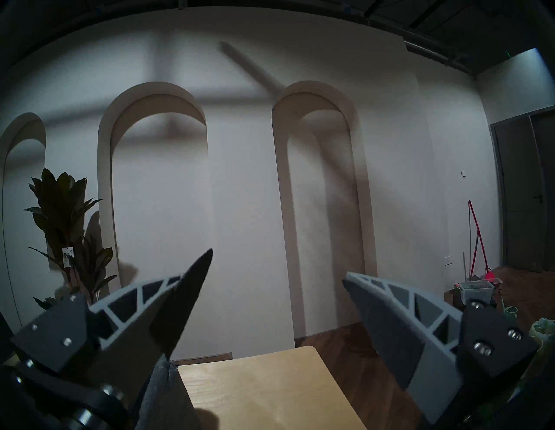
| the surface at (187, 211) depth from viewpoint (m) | 1.626 |
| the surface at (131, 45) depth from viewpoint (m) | 1.365 |
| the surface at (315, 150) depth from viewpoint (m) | 1.865 |
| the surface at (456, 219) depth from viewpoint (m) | 2.235 |
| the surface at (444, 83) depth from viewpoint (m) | 2.318 |
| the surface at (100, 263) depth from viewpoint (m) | 1.245 |
